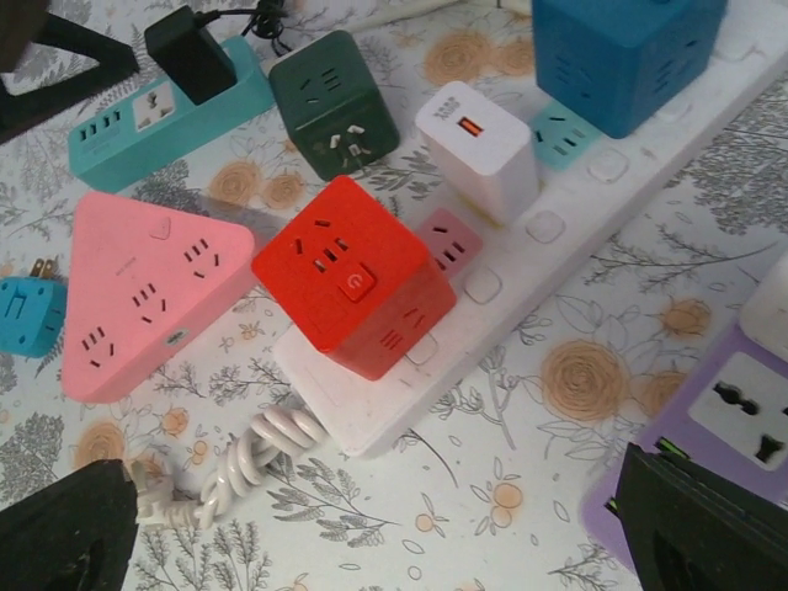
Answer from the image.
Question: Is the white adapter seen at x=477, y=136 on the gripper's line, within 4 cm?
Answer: No

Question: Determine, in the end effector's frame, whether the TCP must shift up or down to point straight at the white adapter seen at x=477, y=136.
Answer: Up

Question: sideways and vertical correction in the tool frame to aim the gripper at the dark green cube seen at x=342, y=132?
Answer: Left by 2.8 cm; up by 2.8 cm

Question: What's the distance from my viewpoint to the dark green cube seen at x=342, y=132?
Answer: 30.4 cm

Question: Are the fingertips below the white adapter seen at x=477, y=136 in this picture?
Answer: Yes

